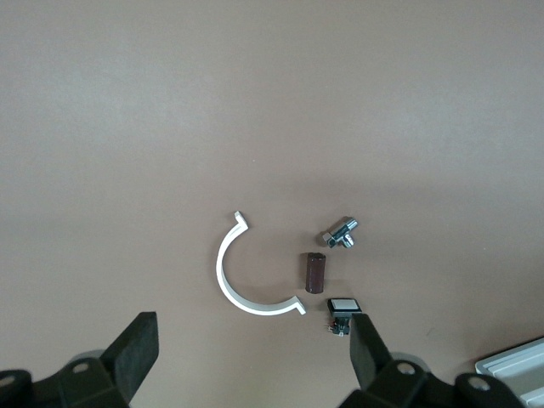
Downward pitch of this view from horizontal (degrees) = 78
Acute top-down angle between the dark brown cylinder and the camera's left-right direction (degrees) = 90
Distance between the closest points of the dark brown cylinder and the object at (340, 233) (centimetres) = 1.8
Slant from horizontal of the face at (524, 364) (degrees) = 4
